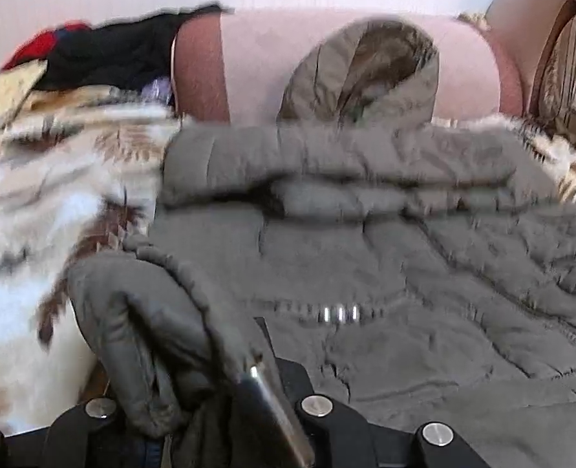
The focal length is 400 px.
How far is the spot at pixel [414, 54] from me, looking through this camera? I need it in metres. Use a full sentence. The distance from the camera to the spot at pixel [414, 54] is 0.674 metres.
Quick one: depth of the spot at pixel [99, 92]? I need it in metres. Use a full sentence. The spot at pixel [99, 92] lies at roughly 0.681 metres from the camera.
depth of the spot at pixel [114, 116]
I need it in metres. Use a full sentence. Looking through the camera, the spot at pixel [114, 116] is about 0.642 metres away.
